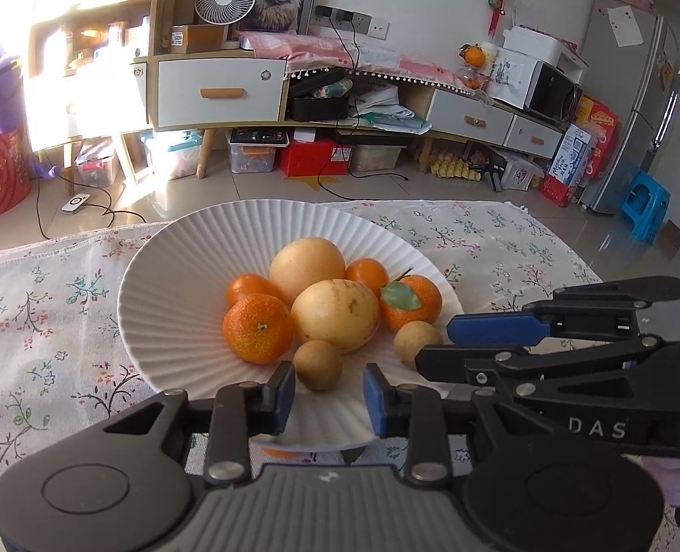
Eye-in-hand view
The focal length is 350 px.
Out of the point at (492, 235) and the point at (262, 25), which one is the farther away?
point at (262, 25)
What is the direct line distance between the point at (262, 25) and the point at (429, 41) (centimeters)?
71
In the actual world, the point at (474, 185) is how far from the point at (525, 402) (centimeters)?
152
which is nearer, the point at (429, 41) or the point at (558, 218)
point at (429, 41)
